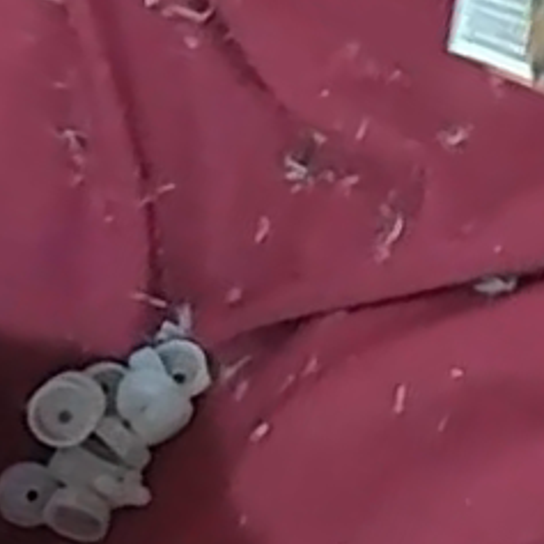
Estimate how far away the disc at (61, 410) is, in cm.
33.9
